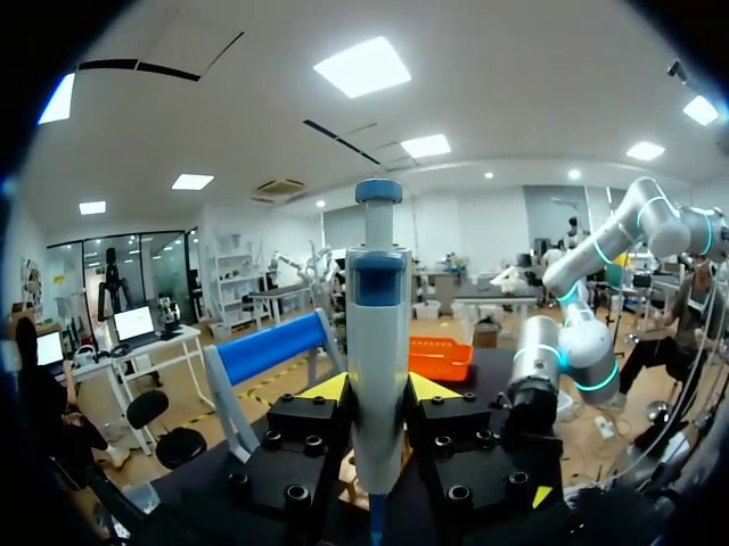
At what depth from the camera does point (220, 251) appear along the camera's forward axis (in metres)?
4.02

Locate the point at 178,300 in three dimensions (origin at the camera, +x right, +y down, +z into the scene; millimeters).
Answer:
(-4594, 371, 4221)

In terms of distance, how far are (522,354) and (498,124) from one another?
2.98 metres

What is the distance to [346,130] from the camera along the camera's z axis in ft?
7.70

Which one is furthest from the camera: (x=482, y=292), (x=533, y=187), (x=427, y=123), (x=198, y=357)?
(x=533, y=187)

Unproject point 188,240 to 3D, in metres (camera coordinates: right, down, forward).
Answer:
(-4.465, -1.056, 4.414)

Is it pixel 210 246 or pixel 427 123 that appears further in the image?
pixel 210 246

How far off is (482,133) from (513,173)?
1.70 meters

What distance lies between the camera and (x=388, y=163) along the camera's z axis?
140.46 inches

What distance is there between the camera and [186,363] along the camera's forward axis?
2.42m

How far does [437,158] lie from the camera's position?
3414mm

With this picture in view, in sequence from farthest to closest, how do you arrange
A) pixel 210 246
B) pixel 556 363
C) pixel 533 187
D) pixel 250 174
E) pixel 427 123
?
pixel 533 187 → pixel 210 246 → pixel 250 174 → pixel 427 123 → pixel 556 363

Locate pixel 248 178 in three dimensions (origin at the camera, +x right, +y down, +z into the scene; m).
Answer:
(-2.022, -1.700, 3.188)

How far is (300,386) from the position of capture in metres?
2.09

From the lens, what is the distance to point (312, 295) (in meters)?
3.16

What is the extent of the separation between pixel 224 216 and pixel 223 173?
5.367 feet

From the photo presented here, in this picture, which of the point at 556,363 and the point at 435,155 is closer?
the point at 556,363

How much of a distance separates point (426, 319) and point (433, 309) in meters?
0.21

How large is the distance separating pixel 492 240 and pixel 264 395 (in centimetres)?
510.1

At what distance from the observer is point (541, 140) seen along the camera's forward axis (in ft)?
7.62

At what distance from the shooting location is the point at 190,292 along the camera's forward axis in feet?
14.79

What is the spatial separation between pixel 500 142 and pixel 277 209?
4.79 m

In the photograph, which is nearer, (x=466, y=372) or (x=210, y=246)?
(x=466, y=372)
